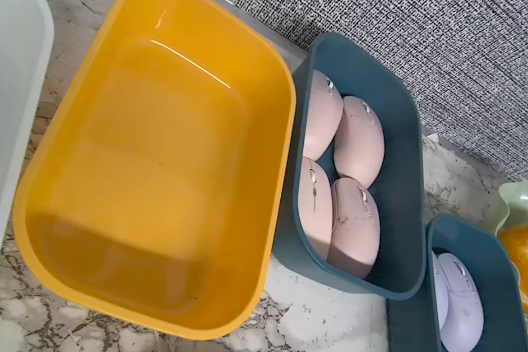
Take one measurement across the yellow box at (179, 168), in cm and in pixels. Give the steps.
Actual span ~ 15.9 cm
Edge pixels: (58, 107), (275, 216)
Span in pixels = sqrt((275 - 58)**2 + (216 - 107)**2) = 243 px
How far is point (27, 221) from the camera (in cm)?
19.7
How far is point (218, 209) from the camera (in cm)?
32.7
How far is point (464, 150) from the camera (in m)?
0.618
